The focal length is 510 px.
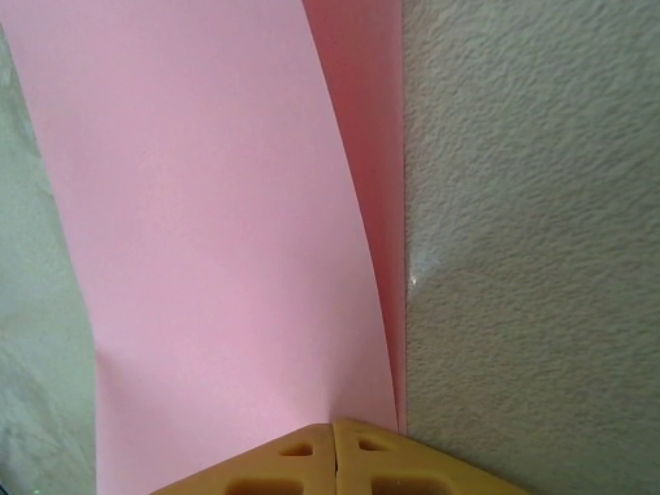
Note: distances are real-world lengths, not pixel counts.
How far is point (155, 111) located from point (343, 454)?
64 mm

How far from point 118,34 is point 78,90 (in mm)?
20

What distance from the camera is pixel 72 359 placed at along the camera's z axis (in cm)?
17.4

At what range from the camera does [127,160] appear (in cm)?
9.9

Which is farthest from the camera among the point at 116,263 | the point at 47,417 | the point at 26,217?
the point at 47,417

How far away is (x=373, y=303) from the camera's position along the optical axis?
72 mm

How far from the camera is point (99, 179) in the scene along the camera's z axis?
110 mm

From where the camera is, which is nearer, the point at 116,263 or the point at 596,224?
the point at 596,224

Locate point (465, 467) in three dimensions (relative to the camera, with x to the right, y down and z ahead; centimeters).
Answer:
(1.9, 3.1, 7.2)

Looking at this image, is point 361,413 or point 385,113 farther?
point 361,413

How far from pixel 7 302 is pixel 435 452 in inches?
7.30

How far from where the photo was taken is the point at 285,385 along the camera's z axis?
94 millimetres

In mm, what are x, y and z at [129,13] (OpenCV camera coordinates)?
(-32, -38, 83)

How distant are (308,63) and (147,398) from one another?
11.1 cm

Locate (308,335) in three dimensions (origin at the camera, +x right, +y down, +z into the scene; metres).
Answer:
(-0.004, 0.015, 0.084)

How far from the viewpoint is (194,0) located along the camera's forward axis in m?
0.07

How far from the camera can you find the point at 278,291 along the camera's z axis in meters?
0.09

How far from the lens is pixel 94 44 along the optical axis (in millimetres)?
93

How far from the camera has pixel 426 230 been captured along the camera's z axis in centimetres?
6.3

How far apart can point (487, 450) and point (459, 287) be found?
25 millimetres

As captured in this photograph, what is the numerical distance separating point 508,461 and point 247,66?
6.5 cm

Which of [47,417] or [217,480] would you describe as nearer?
[217,480]

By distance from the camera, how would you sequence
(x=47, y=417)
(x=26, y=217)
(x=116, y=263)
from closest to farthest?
(x=116, y=263), (x=26, y=217), (x=47, y=417)
